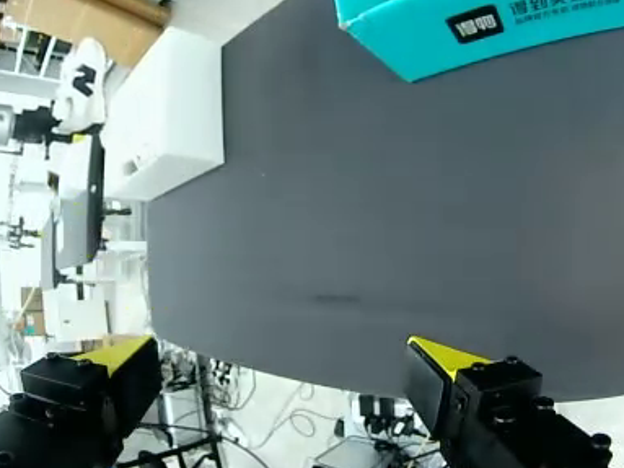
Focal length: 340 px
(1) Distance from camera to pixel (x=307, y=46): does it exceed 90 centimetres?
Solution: Nope.
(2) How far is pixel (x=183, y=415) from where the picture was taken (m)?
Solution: 1.806 metres.
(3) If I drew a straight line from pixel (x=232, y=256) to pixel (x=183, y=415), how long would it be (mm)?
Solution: 1698 millimetres.
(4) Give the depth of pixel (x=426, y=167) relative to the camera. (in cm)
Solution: 40.8 centimetres.
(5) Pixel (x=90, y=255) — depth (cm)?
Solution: 147.0 centimetres.
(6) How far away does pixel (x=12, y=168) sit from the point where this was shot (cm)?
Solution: 291.7 centimetres.
